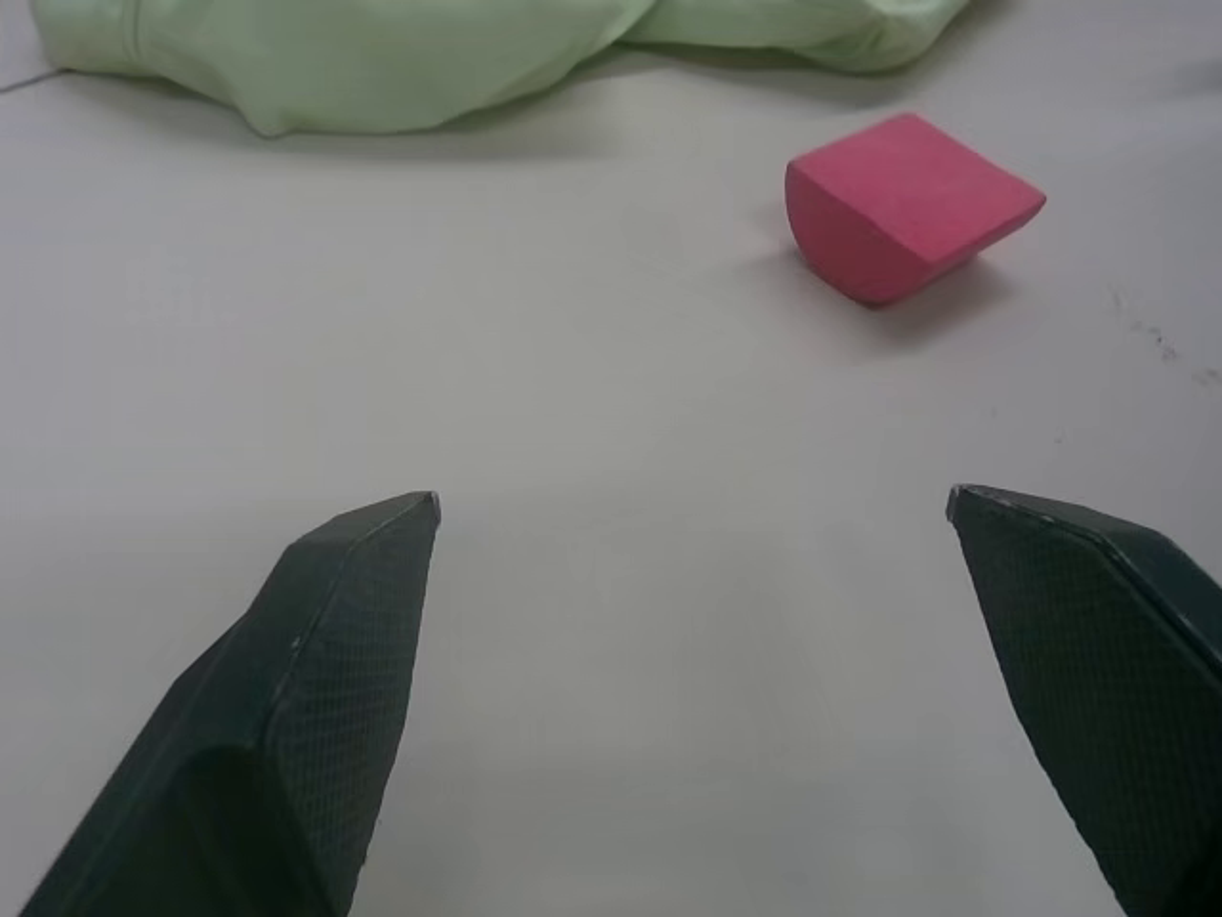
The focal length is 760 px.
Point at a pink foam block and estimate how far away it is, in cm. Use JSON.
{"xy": [892, 205], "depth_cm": 19.6}
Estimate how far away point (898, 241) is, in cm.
18.9
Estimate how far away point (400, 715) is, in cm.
8.2
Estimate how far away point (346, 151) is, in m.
0.238
